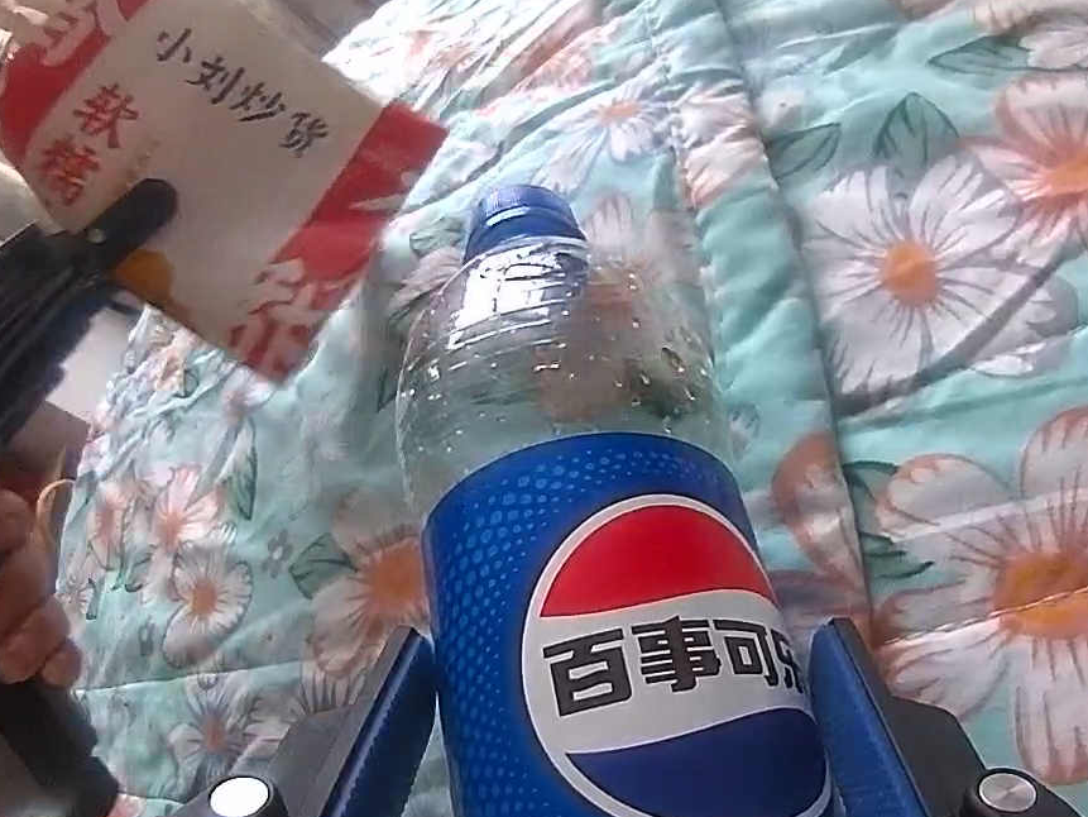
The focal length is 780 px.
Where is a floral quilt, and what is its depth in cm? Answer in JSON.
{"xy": [1057, 424], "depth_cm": 13.3}
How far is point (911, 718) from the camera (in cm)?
8.7
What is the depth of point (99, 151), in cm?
20.8
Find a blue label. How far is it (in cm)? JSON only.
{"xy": [636, 749], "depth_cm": 8.7}
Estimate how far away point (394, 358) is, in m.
0.246
